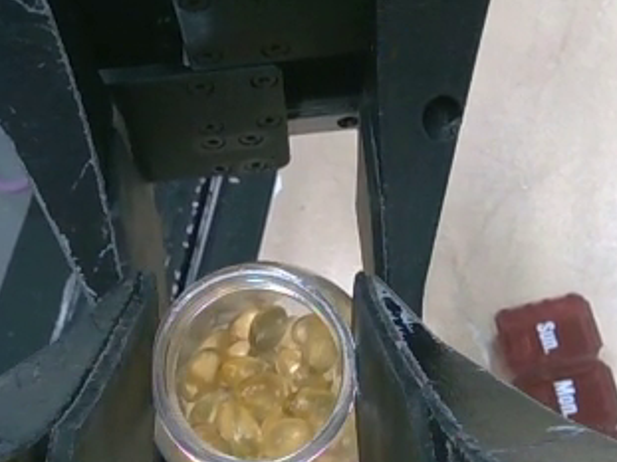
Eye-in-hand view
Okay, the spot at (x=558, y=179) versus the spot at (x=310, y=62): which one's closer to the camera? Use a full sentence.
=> Between the spot at (x=310, y=62) and the spot at (x=558, y=179), the nearer to the camera turns out to be the spot at (x=310, y=62).
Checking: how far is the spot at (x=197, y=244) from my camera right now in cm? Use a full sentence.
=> From where the picture was taken, the spot at (x=197, y=244) is about 42.6 cm away.
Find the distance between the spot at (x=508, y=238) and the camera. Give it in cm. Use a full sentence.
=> The distance between the lens and the spot at (x=508, y=238) is 37.9 cm.
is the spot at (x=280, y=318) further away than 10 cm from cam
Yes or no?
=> yes
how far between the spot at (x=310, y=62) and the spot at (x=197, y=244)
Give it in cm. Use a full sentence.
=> distance from the spot at (x=310, y=62) to the spot at (x=197, y=244) is roughly 26.4 cm
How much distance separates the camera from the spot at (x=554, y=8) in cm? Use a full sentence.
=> The estimated depth of the spot at (x=554, y=8) from the camera is 41.8 cm.
